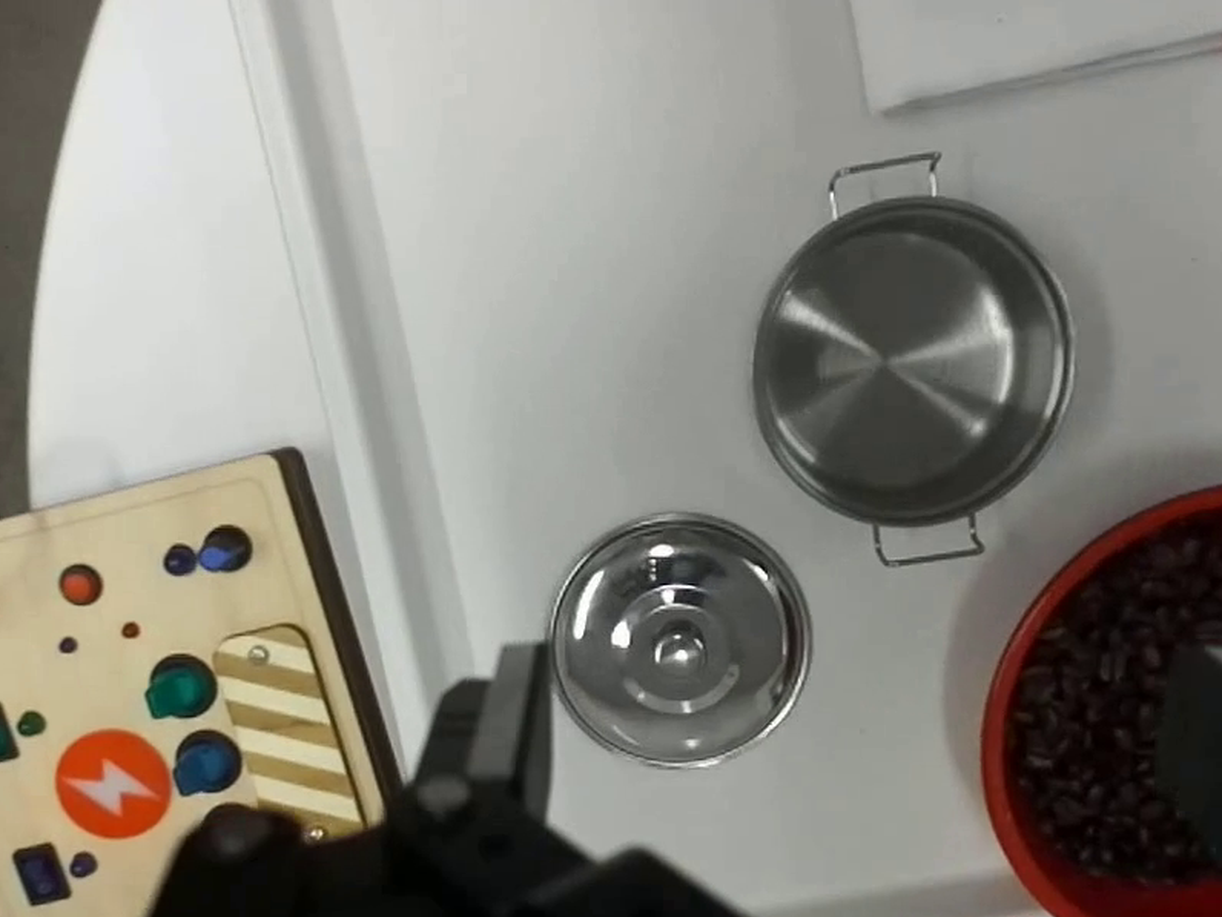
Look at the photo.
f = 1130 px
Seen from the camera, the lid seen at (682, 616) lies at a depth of 39.7 centimeters.
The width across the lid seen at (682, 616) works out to 9.1 centimeters.
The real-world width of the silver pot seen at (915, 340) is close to 10.1 centimeters.
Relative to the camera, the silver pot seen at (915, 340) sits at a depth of 37.3 centimeters.
